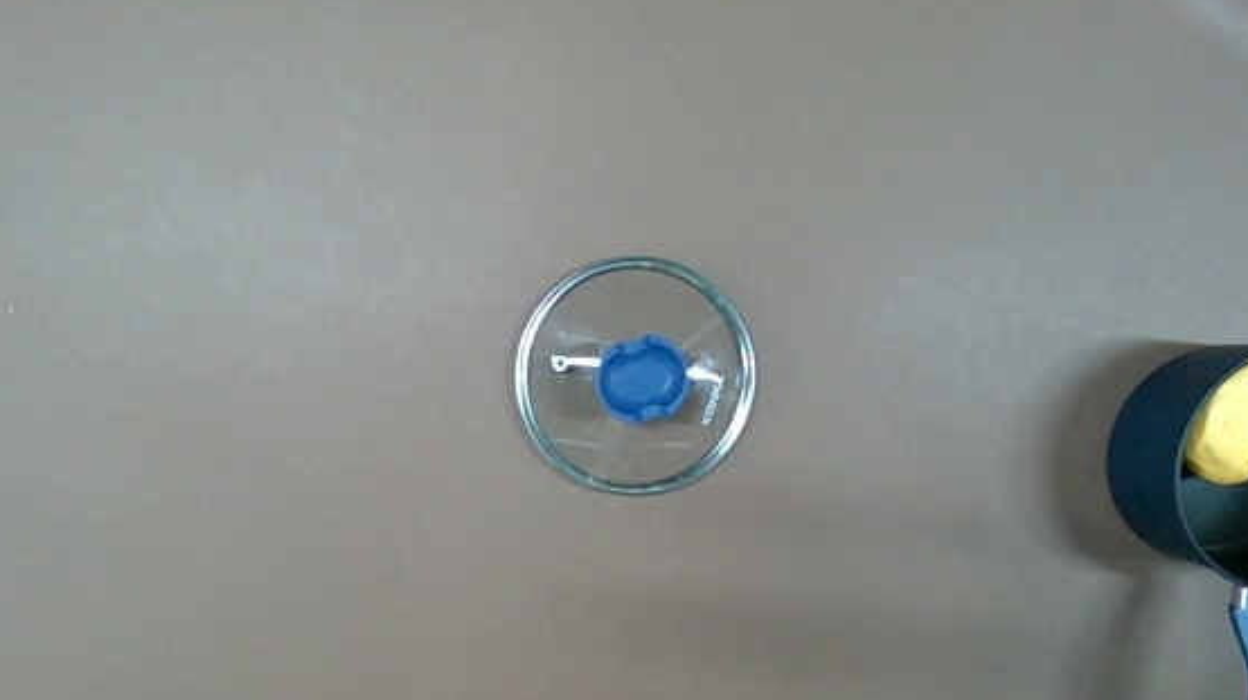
Compared to 22cm, is the lid at (x=636, y=354) wider? Yes or no?
=> no
